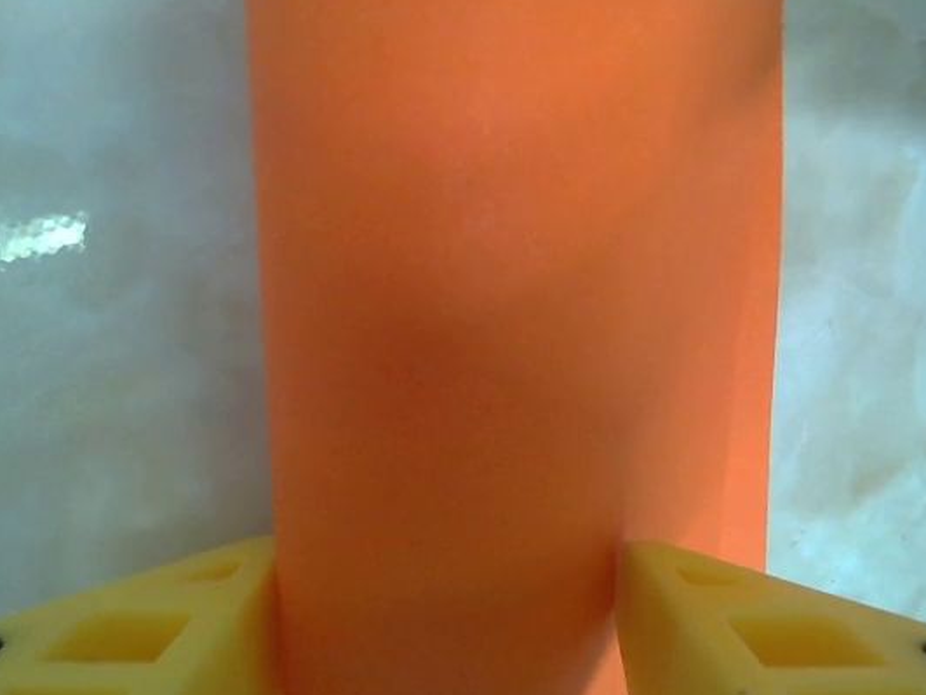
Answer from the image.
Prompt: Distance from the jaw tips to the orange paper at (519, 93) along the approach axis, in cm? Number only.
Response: 1.6

